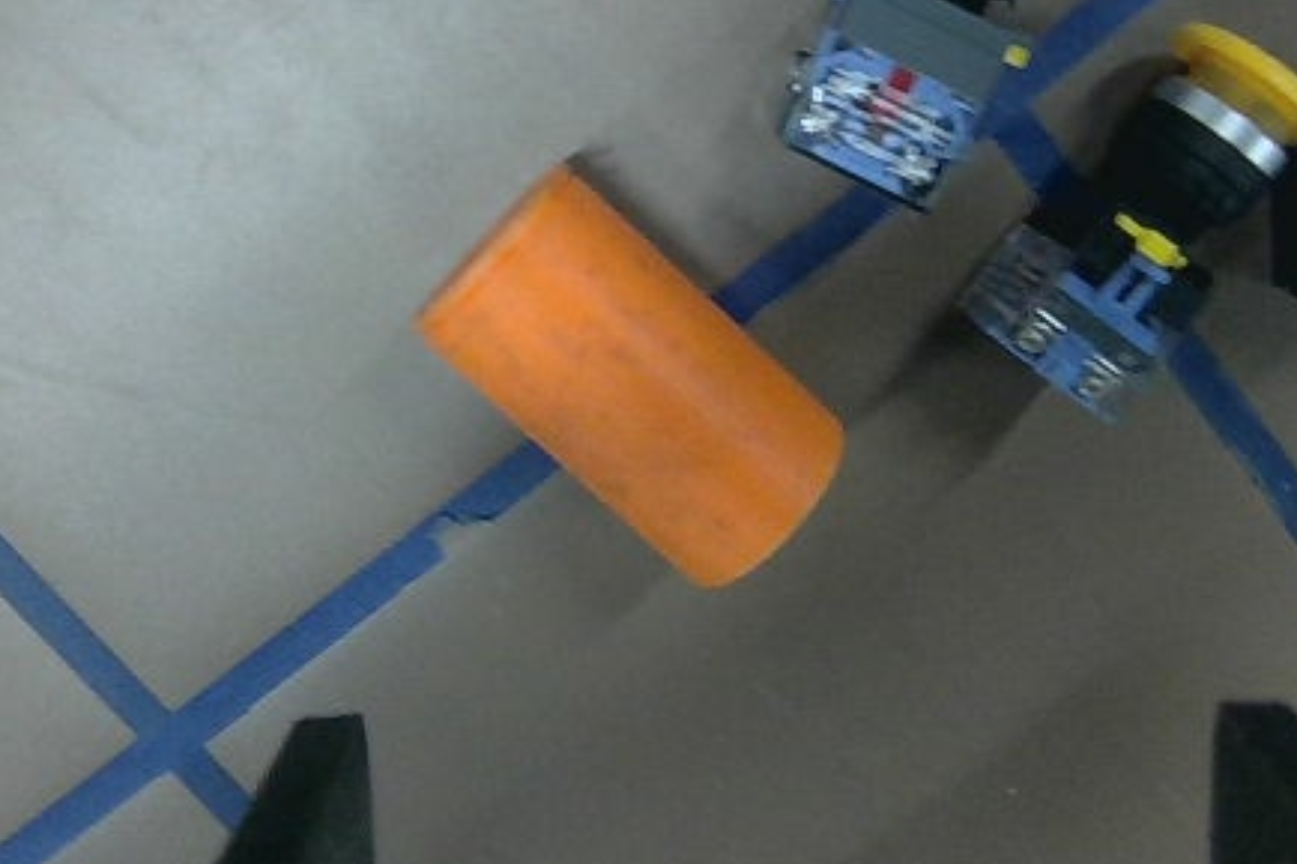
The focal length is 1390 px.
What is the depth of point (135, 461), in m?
0.306
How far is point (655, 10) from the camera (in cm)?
29.4
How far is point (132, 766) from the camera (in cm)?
32.0
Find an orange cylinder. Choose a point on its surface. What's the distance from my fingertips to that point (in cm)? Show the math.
Where the fingertips would meet: at (778, 741), depth ≈ 16.0 cm
Orange cylinder: at (581, 330), depth ≈ 26.1 cm
Ahead = object depth − fingertip depth = 26.1 − 16.0 = 10.1 cm
Right of the fingertips ≈ -2.9 cm
Down from the fingertips ≈ -4.1 cm
Distance = √(ahead² + right² + down²) = √(10.1² + (-2.9)² + (-4.1)²) = 11.3 cm
